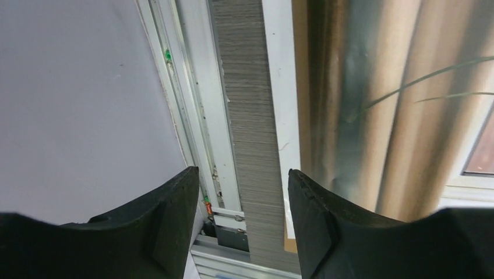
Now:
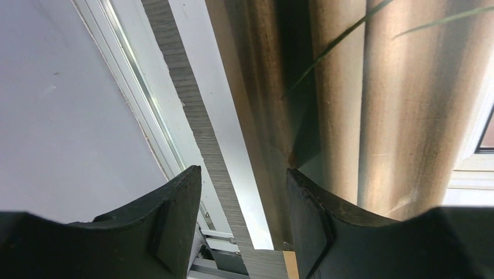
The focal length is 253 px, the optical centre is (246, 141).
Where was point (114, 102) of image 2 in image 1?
[155, 91]
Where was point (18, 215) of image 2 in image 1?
on the gripper
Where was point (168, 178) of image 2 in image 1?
[186, 160]
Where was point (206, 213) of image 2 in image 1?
[219, 192]
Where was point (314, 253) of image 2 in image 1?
on the gripper
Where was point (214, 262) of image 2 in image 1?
[216, 239]
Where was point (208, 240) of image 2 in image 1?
[215, 217]
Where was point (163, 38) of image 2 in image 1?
[226, 50]
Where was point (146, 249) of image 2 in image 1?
on the gripper
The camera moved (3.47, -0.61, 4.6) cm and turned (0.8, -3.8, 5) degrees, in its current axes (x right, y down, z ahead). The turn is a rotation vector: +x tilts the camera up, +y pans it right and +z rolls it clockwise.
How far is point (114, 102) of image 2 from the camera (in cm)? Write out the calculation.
In image 1: (155, 91)
Lens distortion: small
Without the rotation = (155, 91) rotated by (-0.8, 3.8, -5) degrees = (170, 103)
Parallax in x = 170 - 114 = 56 px
Pixels from centre = 170 - 246 = -76 px
Depth = (focal length * move right - pixels from centre * move ahead) / parallax = (253 * 3.47 - (-76) * 4.6) / 56 = (877.91 - (-349.6)) / 56 = 1227.51 / 56 = 21.9 cm
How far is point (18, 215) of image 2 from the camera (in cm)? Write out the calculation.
In image 1: it moves with the camera, so can't triangulate
Depth by eye ~ 3.5 cm
